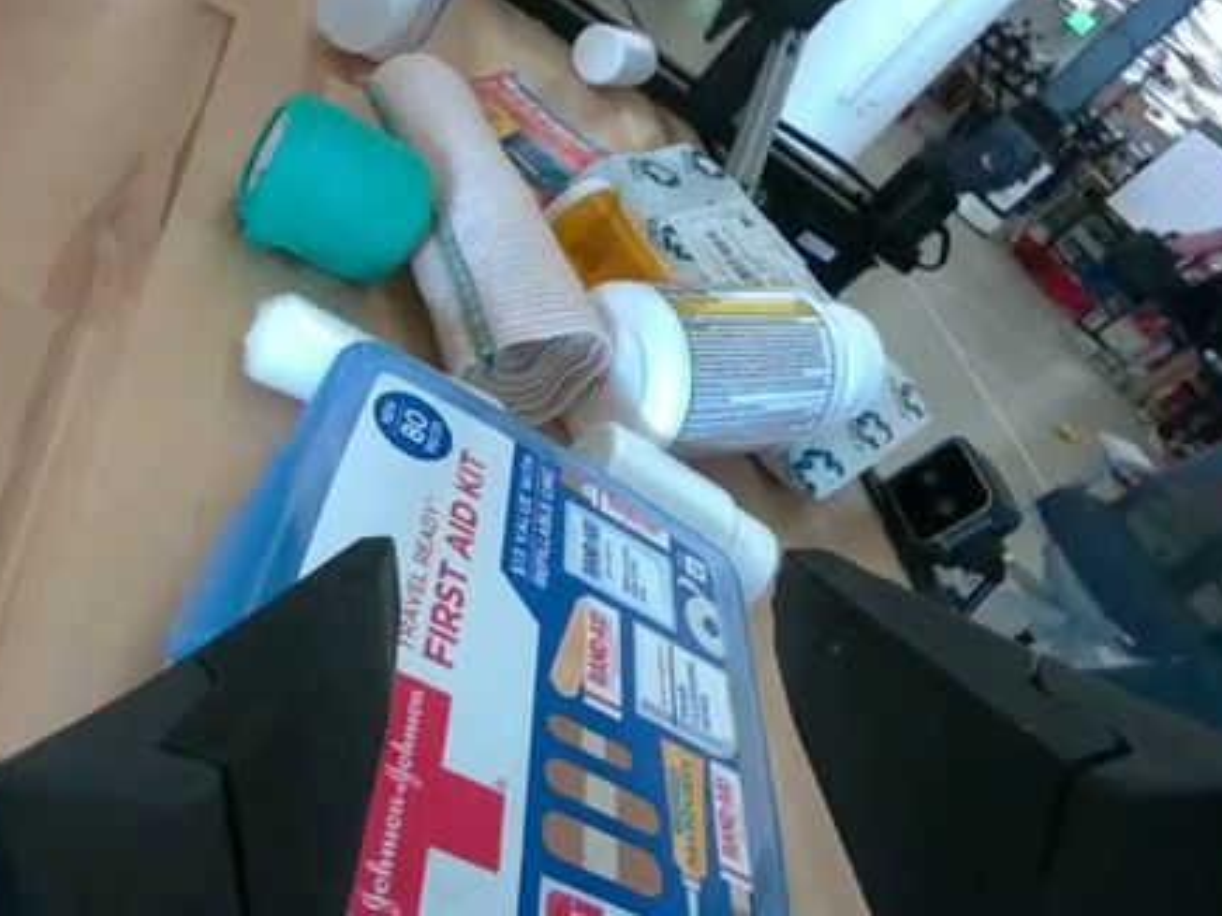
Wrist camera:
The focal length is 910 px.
(1) Give me the depth of the teal cap. Round it.
Solution: Its depth is about 13 in.
(2) Determine whether the teal cap is narrower than 2 in. Return a boolean.
Solution: false
(3) Pick the farther one: the beige roll or the blue-white first-aid box.
Solution: I think the beige roll.
